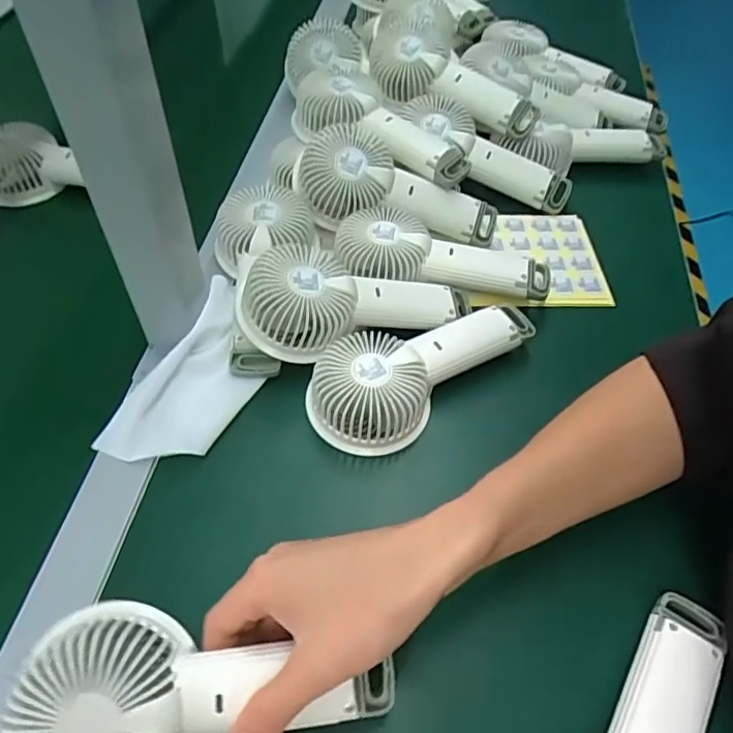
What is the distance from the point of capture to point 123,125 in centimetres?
30.5

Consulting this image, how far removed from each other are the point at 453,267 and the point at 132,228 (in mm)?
247

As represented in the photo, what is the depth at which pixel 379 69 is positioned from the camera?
0.575 metres

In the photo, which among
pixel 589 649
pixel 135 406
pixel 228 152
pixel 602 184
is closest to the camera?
pixel 589 649

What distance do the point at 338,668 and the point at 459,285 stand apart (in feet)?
1.027

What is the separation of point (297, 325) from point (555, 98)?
0.393m

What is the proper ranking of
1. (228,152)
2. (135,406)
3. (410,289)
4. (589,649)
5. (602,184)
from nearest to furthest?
(589,649) → (135,406) → (410,289) → (602,184) → (228,152)

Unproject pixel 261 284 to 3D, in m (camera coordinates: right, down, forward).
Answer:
(-0.075, -0.058, 0.411)

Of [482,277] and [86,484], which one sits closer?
[86,484]

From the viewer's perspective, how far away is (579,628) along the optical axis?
1.209 ft

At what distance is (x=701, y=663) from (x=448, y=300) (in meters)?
0.286

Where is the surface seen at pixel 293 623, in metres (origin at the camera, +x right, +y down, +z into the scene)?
(-0.035, 0.122, 0.272)

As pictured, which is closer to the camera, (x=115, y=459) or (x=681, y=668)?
(x=681, y=668)

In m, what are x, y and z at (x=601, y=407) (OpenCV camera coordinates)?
(0.139, 0.025, 0.347)

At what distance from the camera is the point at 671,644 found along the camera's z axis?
1.038 feet

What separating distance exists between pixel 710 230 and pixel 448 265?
1.450 m

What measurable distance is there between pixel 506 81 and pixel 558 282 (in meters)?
0.218

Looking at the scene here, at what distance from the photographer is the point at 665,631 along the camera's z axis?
0.321m

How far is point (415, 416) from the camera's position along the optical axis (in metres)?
0.405

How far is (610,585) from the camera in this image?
36.5cm

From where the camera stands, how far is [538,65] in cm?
63.5

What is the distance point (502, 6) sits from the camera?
35.65 inches

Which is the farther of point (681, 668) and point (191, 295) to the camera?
point (191, 295)
